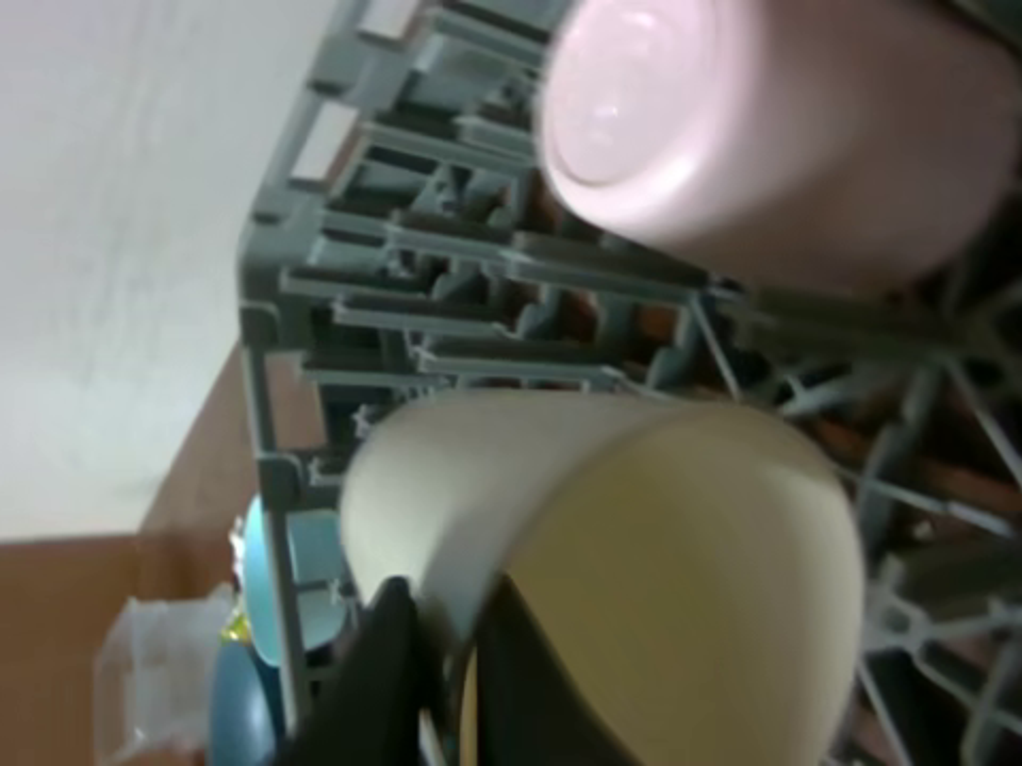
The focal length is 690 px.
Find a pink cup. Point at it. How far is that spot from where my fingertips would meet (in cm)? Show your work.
Where the fingertips would meet: pixel (435, 633), depth: about 9.5 cm
Pink cup: pixel (780, 135), depth: about 11.9 cm
Forward = object depth - fingertip depth = 11.9 - 9.5 = 2.4 cm
Right of the fingertips: about 6.0 cm
Down from the fingertips: about -7.7 cm
Straight-line distance = sqrt(forward^2 + right^2 + down^2) = sqrt(2.4^2 + 6.0^2 + (-7.7)^2) = 10.1 cm
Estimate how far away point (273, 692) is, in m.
0.499
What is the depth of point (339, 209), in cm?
39.0
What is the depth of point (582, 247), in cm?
20.2
